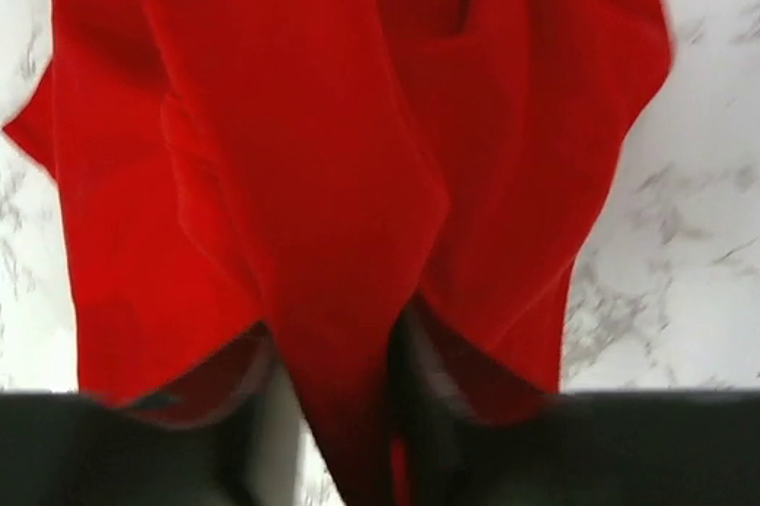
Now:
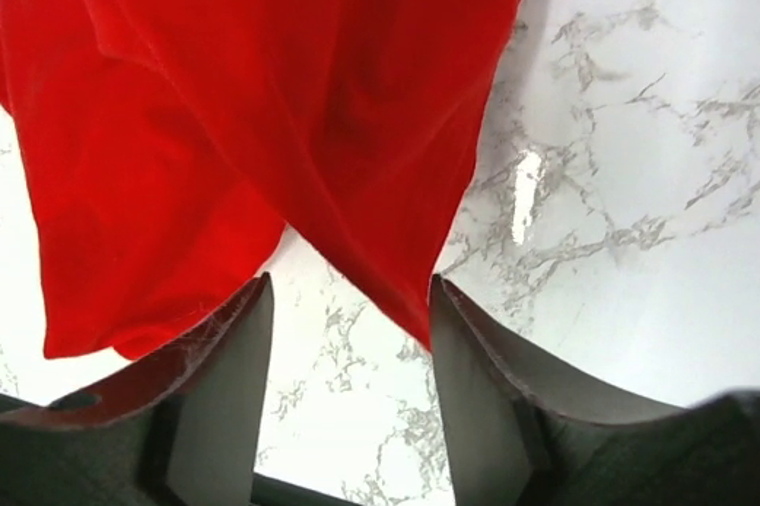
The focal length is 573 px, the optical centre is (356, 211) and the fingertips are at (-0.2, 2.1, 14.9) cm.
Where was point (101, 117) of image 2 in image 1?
[154, 222]
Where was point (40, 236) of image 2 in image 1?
[77, 322]
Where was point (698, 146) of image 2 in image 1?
out of view
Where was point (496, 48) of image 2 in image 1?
[590, 219]
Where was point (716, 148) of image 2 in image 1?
out of view
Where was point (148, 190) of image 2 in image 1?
[196, 303]
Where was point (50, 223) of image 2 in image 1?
[89, 312]
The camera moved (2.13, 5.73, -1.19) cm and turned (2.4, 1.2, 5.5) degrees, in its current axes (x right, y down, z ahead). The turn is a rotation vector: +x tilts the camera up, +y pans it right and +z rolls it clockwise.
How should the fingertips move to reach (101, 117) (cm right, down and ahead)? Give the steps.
Same point in image 1: (154, 222)
Lens distortion: small
Corrected for the turn = (154, 222) rotated by (-2.4, -1.2, -5.5) degrees = (143, 266)
Parallax in y = 266 - 117 = 149 px
Pixels from centre = 266 - 211 = 55 px
Depth = (focal length * move down - pixels from centre * move ahead) / parallax = (573 * 5.73 - 55 * (-1.19)) / 149 = (3283.29 - (-65.45)) / 149 = 3348.74 / 149 = 22.5 cm
Right of the camera = (x - centre x) * depth / focal length = (101 - 356) * 22.5 / 573 = -10.0 cm
Down from the camera = (y - centre y) * depth / focal length = (117 - 211) * 22.5 / 573 = -3.7 cm
From the fingertips = (right, down, depth) - fingertips = (-10.0, -3.7, 22.5) - (-0.2, 2.1, 14.9) = (-9.8, -5.8, 7.6) cm
Would closing now pinch that exact spot? no
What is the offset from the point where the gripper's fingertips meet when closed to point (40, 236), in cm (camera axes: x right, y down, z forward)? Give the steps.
Same point in image 1: (77, 322)
Lens distortion: small
Corrected for the turn = (77, 322) rotated by (-2.4, -1.2, -5.5) degrees = (72, 376)
Parallax in y = 376 - 236 = 140 px
Pixels from centre = 376 - 211 = 165 px
Depth = (focal length * move down - pixels from centre * move ahead) / parallax = (573 * 5.73 - 165 * (-1.19)) / 140 = (3283.29 - (-196.35)) / 140 = 3479.64 / 140 = 24.9 cm
Right of the camera: about -13.9 cm
Down from the camera: about 1.1 cm
From the fingertips = (right, down, depth) - fingertips = (-13.9, 1.1, 24.9) - (-0.2, 2.1, 14.9) = (-13.7, -1.0, 10.0) cm
Would closing now pinch that exact spot? no
